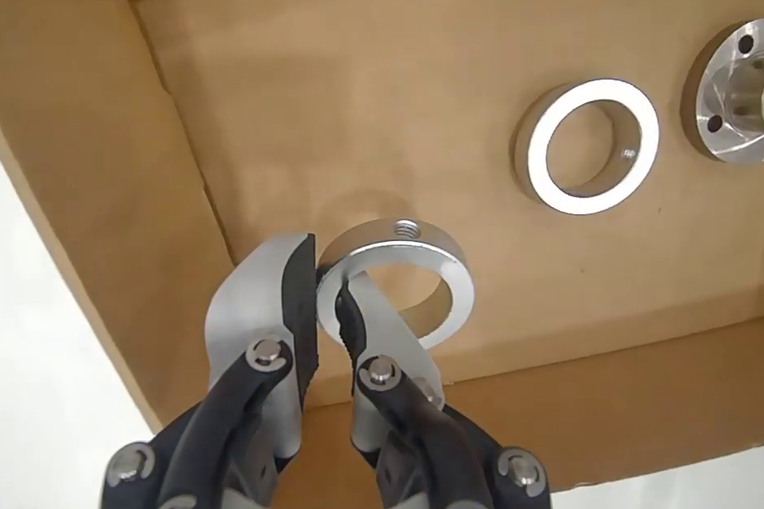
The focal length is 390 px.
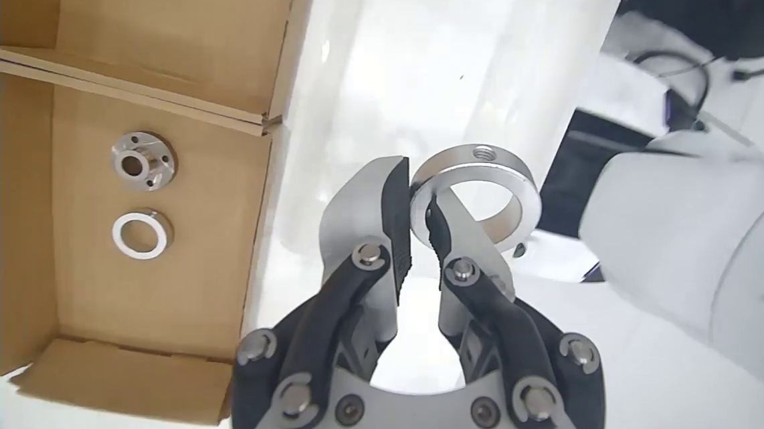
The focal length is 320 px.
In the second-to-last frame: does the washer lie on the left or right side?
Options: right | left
right

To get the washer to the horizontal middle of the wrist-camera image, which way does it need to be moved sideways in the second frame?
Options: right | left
right

